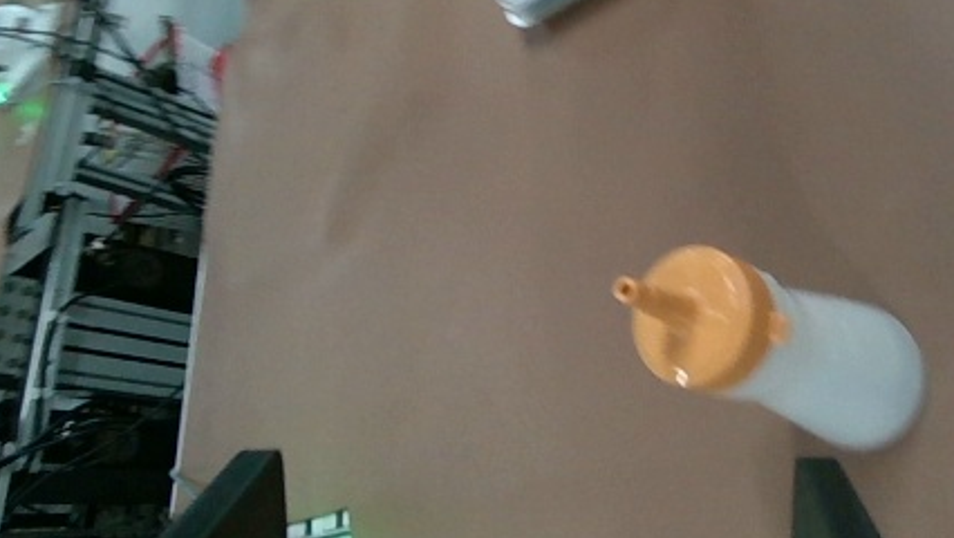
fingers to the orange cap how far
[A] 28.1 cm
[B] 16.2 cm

B

